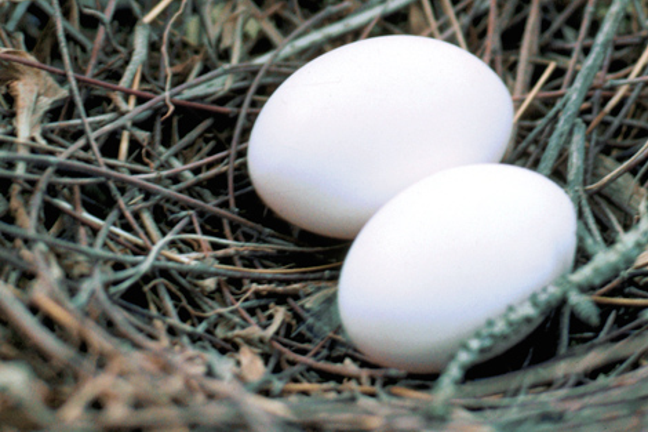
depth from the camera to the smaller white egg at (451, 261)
13.1 centimeters.

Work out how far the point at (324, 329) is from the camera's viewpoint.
14.8 centimeters.

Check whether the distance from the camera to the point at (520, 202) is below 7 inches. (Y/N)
Y.

